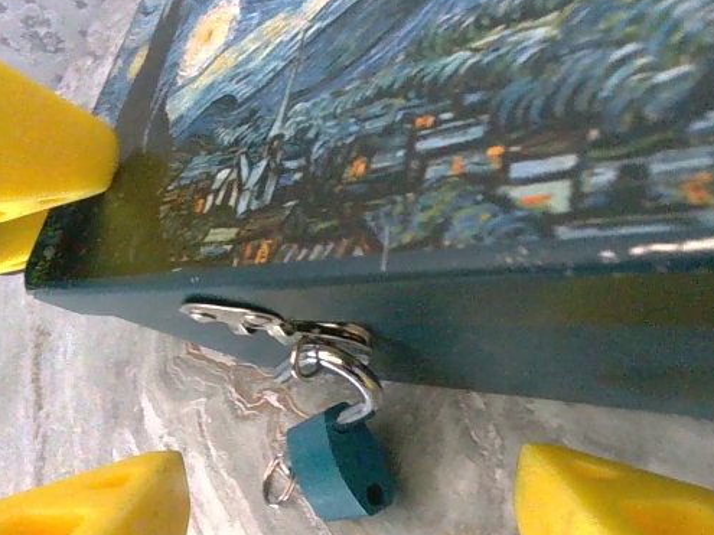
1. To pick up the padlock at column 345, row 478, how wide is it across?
0.8 inches
